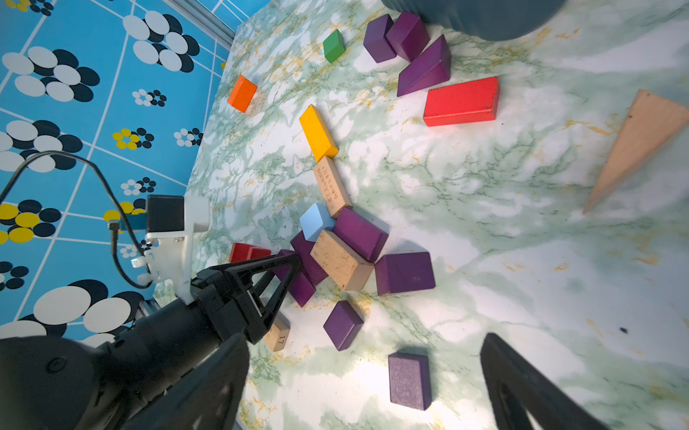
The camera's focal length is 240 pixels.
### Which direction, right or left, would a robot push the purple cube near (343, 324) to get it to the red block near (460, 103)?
right

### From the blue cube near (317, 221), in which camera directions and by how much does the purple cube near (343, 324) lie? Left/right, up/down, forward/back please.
right by 1 in, then down by 4 in, then back by 1 in

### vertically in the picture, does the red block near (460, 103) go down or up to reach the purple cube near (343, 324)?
down

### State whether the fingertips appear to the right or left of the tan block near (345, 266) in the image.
right

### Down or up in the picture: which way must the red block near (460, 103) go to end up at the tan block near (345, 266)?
down

